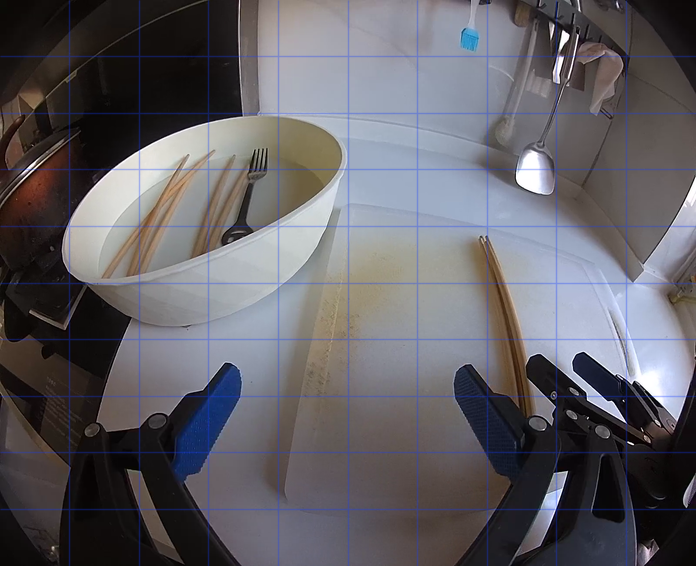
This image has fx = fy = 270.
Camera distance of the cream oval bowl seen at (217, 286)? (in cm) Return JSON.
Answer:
{"result_cm": 14.6}
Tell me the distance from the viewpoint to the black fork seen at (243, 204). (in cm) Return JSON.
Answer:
{"result_cm": 23.7}
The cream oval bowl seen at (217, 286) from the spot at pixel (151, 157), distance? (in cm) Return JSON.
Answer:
{"result_cm": 27.1}
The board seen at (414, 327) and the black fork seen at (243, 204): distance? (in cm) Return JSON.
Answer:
{"result_cm": 19.2}
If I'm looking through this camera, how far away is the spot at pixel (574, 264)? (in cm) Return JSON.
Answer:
{"result_cm": 26.4}
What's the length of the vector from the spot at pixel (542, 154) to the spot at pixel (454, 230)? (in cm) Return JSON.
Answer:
{"result_cm": 31.1}
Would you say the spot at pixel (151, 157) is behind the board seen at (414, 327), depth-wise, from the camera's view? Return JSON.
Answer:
{"result": true}
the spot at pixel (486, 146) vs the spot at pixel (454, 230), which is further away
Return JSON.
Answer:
{"result": "spot at pixel (486, 146)"}
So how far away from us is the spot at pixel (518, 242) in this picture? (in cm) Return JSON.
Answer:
{"result_cm": 27.1}
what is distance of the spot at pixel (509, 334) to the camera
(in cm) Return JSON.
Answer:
{"result_cm": 18.7}
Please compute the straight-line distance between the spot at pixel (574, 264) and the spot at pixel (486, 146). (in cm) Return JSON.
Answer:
{"result_cm": 29.0}
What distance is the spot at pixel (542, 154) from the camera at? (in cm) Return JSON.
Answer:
{"result_cm": 34.2}
